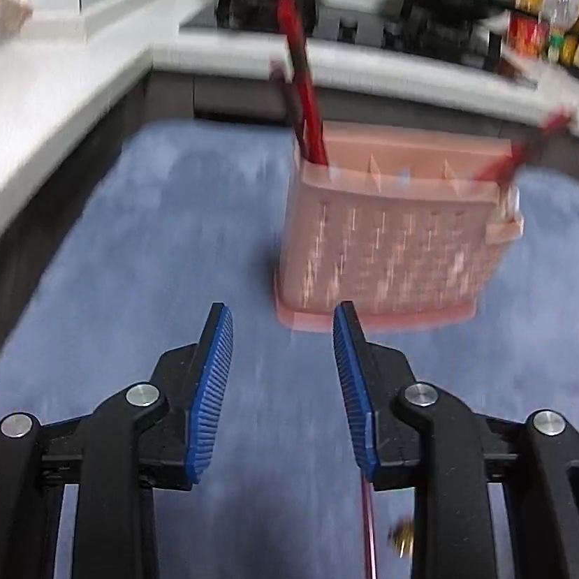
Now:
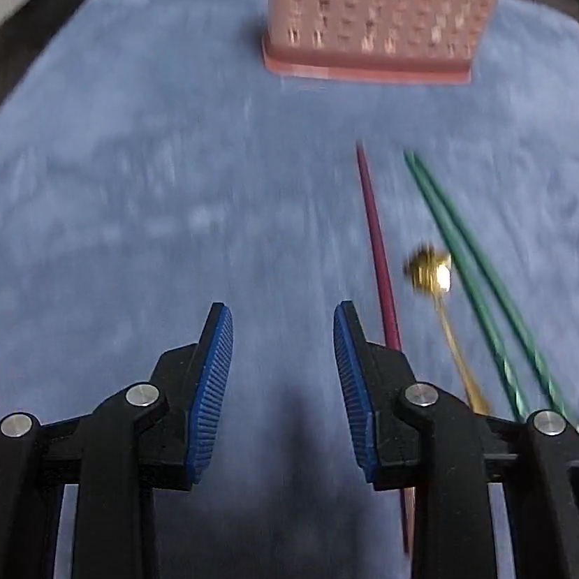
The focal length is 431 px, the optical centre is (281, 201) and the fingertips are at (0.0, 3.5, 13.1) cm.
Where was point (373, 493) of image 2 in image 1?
out of view
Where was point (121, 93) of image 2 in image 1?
[136, 338]
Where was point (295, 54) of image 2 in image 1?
[307, 305]
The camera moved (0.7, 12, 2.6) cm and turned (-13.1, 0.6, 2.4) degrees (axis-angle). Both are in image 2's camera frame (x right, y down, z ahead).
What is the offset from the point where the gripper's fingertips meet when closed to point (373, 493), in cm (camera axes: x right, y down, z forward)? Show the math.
In image 1: out of view, so can't triangulate
Depth by eye: about 15.1 cm
Right of the camera: about 3.9 cm
Down from the camera: about 12.6 cm
From the fingertips = (right, down, depth) - fingertips = (3.9, 12.6, 15.1) - (0.0, 3.5, 13.1) = (3.9, 9.1, 2.0) cm
Would closing now pinch that exact spot? no
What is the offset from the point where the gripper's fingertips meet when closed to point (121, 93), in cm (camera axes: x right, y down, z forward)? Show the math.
In image 1: (136, 338)
Lens distortion: too large to triangulate
Depth by eye: about 30.3 cm
Right of the camera: about -12.1 cm
Down from the camera: about -8.2 cm
From the fingertips = (right, down, depth) - fingertips = (-12.1, -8.2, 30.3) - (0.0, 3.5, 13.1) = (-12.1, -11.7, 17.2) cm
Would closing now pinch that exact spot? no
